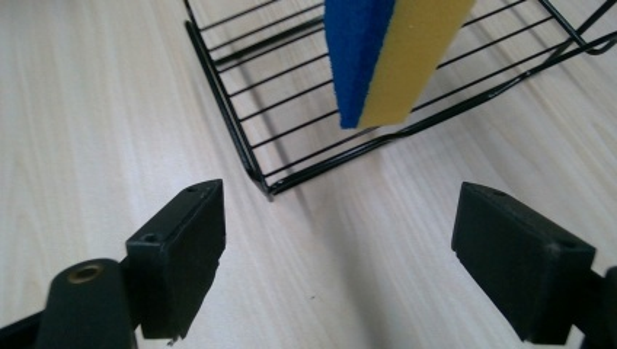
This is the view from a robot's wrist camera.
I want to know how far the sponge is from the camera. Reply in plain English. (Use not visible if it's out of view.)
The camera is 4.4 in from the sponge.
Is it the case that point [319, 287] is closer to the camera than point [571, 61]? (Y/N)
Y
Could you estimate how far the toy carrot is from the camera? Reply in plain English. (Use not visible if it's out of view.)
not visible
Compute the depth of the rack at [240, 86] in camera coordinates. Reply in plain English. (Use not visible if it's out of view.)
8.7 in.
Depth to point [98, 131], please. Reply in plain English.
Roughly 8.6 in.
